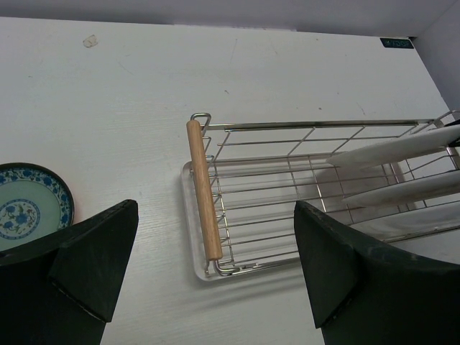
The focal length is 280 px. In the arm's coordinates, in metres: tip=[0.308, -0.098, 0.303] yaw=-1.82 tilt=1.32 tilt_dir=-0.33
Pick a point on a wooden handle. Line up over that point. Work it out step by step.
Wooden handle: at (213, 248)
Where the gripper would land: (166, 266)
Offset right in the image ≈ 0.026 m
Offset up in the image ≈ -0.002 m
Image right, in the arm's axes = (cos(yaw), sin(yaw)) = (cos(-1.82), sin(-1.82)) = (-0.247, -0.969)
Image up, in the arm's axes = (-sin(yaw), cos(yaw)) = (0.969, -0.247)
Move = offset right * image right + offset up * image up = 0.026 * (-0.247, -0.969) + (-0.002) * (0.969, -0.247) = (-0.008, -0.025) m
Target = tip + move = (0.308, -0.098) + (-0.008, -0.025) = (0.300, -0.123) m
Distance to move = sqrt((-0.008)^2 + (-0.025)^2) = 0.026 m
Lined up already (within 0.02 m)? 0.026 >= 0.02, so no
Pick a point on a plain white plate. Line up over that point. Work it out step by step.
Plain white plate: at (433, 218)
Where the gripper would land: (166, 266)
Offset right in the image ≈ 0.280 m
Offset up in the image ≈ 0.040 m
Image right, in the arm's axes = (cos(yaw), sin(yaw)) = (cos(-1.82), sin(-1.82)) = (-0.247, -0.969)
Image up, in the arm's axes = (-sin(yaw), cos(yaw)) = (0.969, -0.247)
Move = offset right * image right + offset up * image up = 0.280 * (-0.247, -0.969) + 0.040 * (0.969, -0.247) = (-0.030, -0.281) m
Target = tip + move = (0.308, -0.098) + (-0.030, -0.281) = (0.278, -0.379) m
Distance to move = sqrt((-0.030)^2 + (-0.281)^2) = 0.283 m
Lined up already (within 0.02 m)? 0.283 >= 0.02, so no
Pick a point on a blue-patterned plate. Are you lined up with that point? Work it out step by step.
Blue-patterned plate: at (36, 199)
Where the gripper would land: (166, 266)
Offset right in the image ≈ -0.182 m
Offset up in the image ≈ 0.080 m
Image right, in the arm's axes = (cos(yaw), sin(yaw)) = (cos(-1.82), sin(-1.82)) = (-0.247, -0.969)
Image up, in the arm's axes = (-sin(yaw), cos(yaw)) = (0.969, -0.247)
Move = offset right * image right + offset up * image up = -0.182 * (-0.247, -0.969) + 0.080 * (0.969, -0.247) = (0.122, 0.157) m
Target = tip + move = (0.308, -0.098) + (0.122, 0.157) = (0.430, 0.059) m
Distance to move = sqrt(0.122^2 + 0.157^2) = 0.199 m
Lined up (within 0.02 m)? 0.199 >= 0.02, so no
